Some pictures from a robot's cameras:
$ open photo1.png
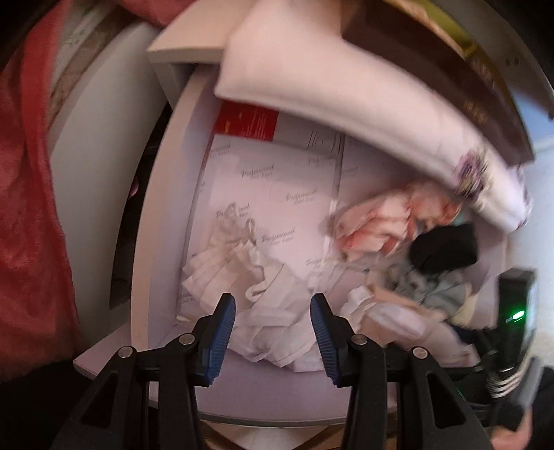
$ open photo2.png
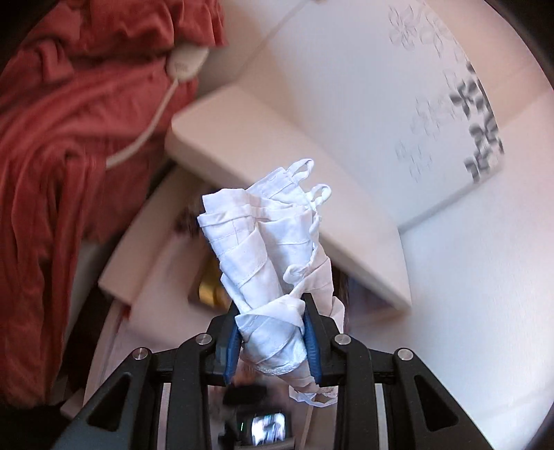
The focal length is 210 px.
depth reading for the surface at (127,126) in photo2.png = 17.7cm
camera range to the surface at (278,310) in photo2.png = 9.1cm
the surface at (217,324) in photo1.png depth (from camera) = 8.7cm
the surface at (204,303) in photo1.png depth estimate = 23.3cm
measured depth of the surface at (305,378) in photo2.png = 10.1cm
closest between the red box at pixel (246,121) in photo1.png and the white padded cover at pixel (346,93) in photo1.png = the white padded cover
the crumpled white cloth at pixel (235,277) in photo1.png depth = 23.8cm
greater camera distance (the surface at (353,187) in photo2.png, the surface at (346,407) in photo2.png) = the surface at (353,187) in photo2.png
